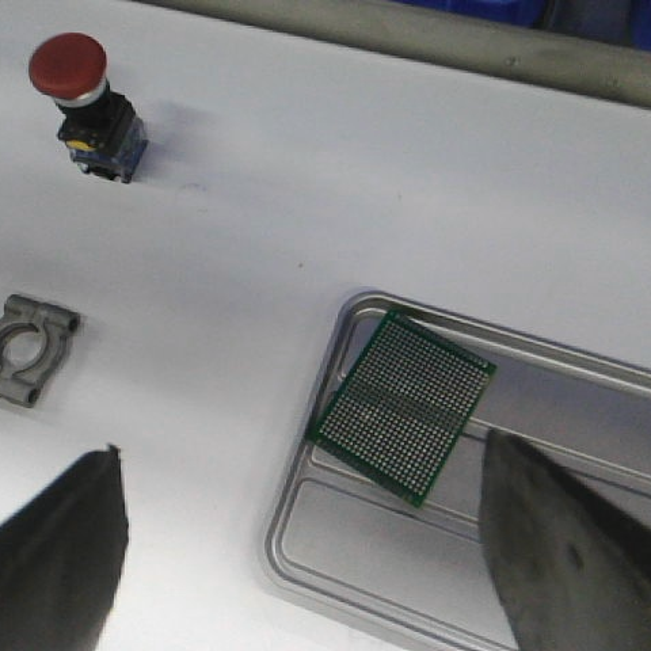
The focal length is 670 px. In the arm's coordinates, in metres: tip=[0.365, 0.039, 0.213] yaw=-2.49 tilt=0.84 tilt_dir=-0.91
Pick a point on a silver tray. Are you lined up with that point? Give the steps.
Silver tray: pixel (639, 433)
Where the gripper would land, going straight down: (311, 595)
Offset right in the picture: about 0.152 m
Offset up in the picture: about 0.067 m
Picture right, in the arm's axes = (cos(yaw), sin(yaw)) = (cos(-2.49), sin(-2.49)) = (-0.795, -0.606)
Picture up, in the arm's axes = (-sin(yaw), cos(yaw)) = (0.606, -0.795)
Move = offset right * picture right + offset up * picture up = 0.152 * (-0.795, -0.606) + 0.067 * (0.606, -0.795) = (-0.080, -0.145) m
New position = tip + move = (0.365, 0.039) + (-0.080, -0.145) = (0.285, -0.106) m
Length of the move = sqrt((-0.080)^2 + (-0.145)^2) = 0.166 m
Lined up (within 0.02 m)? 0.166 >= 0.02, so no
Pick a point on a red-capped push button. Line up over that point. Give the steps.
Red-capped push button: pixel (67, 67)
Where the gripper would land, going straight down: (311, 595)
Offset right in the picture: about -0.112 m
Offset up in the picture: about 0.230 m
Picture right, in the arm's axes = (cos(yaw), sin(yaw)) = (cos(-2.49), sin(-2.49)) = (-0.795, -0.606)
Picture up, in the arm's axes = (-sin(yaw), cos(yaw)) = (0.606, -0.795)
Move = offset right * picture right + offset up * picture up = -0.112 * (-0.795, -0.606) + 0.230 * (0.606, -0.795) = (0.228, -0.115) m
New position = tip + move = (0.365, 0.039) + (0.228, -0.115) = (0.593, -0.076) m
Length of the move = sqrt(0.228^2 + (-0.115)^2) = 0.255 m
Already lined up (within 0.02 m)? 0.255 >= 0.02, so no
